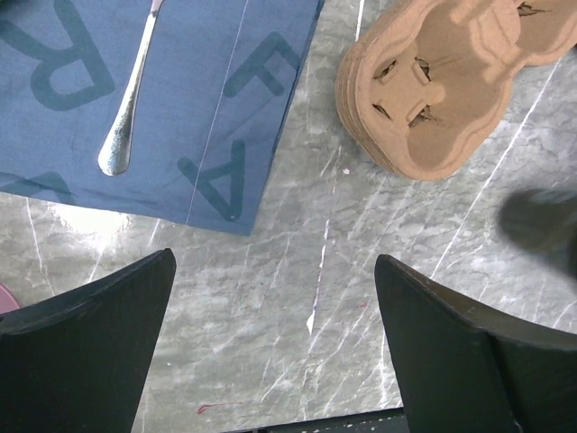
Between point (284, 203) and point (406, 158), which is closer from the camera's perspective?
point (406, 158)

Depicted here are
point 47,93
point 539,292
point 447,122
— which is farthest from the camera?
point 539,292

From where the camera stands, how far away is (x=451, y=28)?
224 mm

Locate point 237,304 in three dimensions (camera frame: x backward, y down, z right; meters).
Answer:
(-0.298, 0.072, -0.042)

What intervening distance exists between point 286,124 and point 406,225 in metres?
0.15

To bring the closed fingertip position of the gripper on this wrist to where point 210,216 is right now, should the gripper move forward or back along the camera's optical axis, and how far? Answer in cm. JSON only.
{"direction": "forward", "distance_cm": 11.4}

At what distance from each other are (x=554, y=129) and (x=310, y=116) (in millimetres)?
257

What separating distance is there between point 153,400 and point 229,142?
227mm

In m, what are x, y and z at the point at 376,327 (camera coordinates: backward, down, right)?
(-0.349, 0.108, 0.088)

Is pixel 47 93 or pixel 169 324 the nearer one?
pixel 47 93

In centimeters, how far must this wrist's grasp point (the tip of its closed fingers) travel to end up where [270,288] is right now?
15.9

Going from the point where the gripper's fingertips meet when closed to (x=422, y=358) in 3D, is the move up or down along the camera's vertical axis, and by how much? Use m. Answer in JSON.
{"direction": "down", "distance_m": 0.021}

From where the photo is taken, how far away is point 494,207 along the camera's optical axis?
13.81 inches

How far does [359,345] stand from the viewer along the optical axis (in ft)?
1.15

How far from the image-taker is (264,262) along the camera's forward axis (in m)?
0.29

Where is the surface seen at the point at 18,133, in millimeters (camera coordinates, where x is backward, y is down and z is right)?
(-216, -53, -167)

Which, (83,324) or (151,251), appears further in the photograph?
(151,251)

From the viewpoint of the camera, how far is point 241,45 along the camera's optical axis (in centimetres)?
23.9

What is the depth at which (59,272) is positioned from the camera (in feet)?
0.82

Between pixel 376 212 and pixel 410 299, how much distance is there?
0.693ft

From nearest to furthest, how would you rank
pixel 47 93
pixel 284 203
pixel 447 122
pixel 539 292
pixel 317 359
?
pixel 47 93 → pixel 447 122 → pixel 284 203 → pixel 317 359 → pixel 539 292

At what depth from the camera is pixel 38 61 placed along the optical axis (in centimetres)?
21.0

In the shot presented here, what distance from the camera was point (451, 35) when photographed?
0.23m

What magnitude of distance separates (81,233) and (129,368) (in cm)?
17.1

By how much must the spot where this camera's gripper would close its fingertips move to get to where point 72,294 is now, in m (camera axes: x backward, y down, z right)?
(0.054, 0.003, -0.053)

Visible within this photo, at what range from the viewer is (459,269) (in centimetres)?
36.0

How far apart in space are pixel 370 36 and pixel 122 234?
21.3cm
